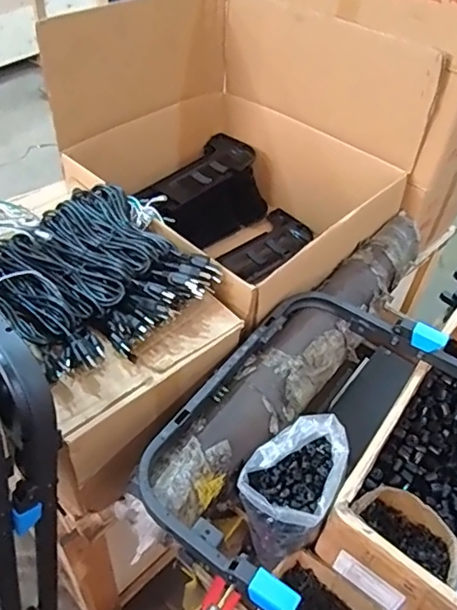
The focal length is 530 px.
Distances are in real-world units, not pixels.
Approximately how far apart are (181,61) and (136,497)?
102.6 cm

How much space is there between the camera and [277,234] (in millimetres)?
1401

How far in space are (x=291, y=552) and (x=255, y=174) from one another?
97.5 cm

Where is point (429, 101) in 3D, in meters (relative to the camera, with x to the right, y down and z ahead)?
(0.400, -0.405, 1.042)

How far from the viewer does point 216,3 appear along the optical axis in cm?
120.3

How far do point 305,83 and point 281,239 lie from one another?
387mm

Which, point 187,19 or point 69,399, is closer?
point 69,399

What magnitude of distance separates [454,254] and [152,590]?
1.788 m

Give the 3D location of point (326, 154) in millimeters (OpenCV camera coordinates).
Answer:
(247, -380, 1326)

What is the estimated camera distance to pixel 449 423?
3.169 feet

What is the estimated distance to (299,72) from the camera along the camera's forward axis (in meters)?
1.255

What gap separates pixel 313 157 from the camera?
1352 mm

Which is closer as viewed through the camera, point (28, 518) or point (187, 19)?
point (28, 518)

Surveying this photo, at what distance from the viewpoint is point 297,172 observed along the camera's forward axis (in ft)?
4.575

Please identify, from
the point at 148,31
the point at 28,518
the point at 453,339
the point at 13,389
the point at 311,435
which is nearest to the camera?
the point at 13,389

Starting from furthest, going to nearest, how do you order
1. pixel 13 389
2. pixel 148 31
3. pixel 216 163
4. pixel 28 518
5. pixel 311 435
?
pixel 216 163 → pixel 148 31 → pixel 311 435 → pixel 28 518 → pixel 13 389

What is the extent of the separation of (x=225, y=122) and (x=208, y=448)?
0.963 metres

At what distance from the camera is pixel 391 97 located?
43.97 inches

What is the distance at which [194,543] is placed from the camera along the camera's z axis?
664 millimetres

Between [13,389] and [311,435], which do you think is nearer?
[13,389]

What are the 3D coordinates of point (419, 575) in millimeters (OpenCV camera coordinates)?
(241, 340, 680)

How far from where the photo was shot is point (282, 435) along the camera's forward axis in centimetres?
83.2

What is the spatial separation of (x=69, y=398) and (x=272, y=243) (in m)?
0.774
